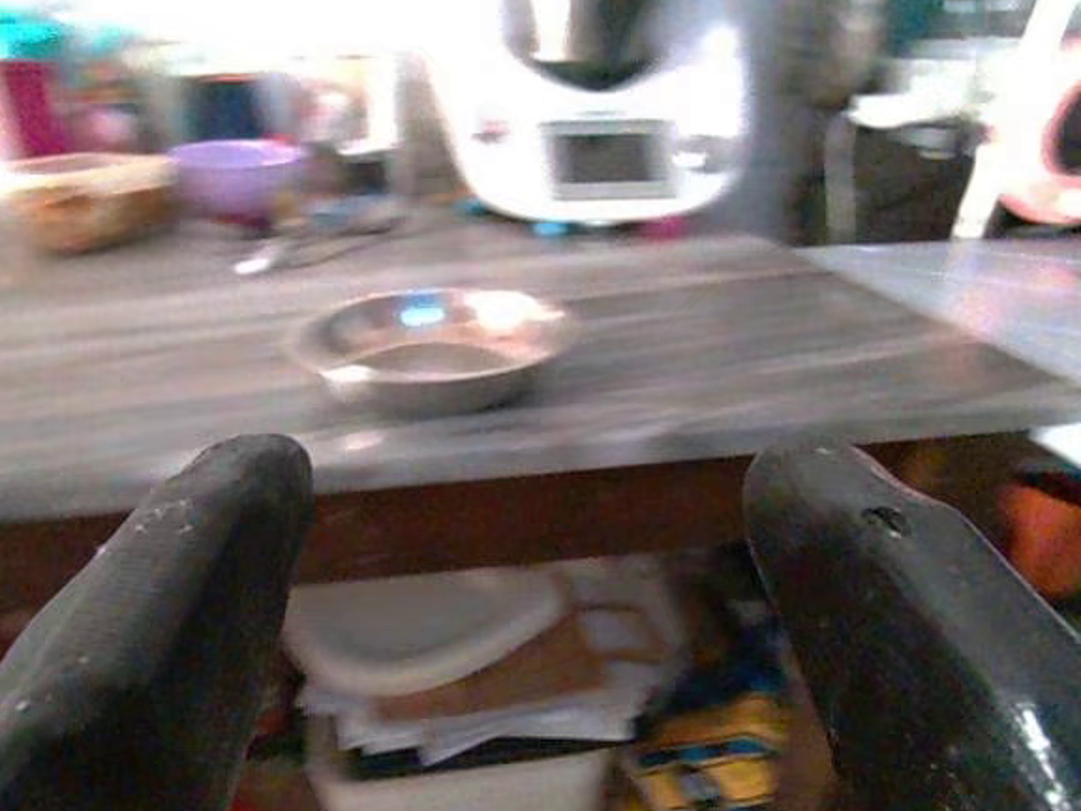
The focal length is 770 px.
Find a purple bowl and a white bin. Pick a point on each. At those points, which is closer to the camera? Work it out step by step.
Purple bowl: at (235, 173), depth ≈ 75.1 cm
White bin: at (460, 810), depth ≈ 84.4 cm
Compare the depths: 75.1 < 84.4
Closer to the camera: purple bowl
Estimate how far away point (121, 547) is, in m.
0.069
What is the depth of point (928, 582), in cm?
6.6
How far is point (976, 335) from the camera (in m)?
0.474
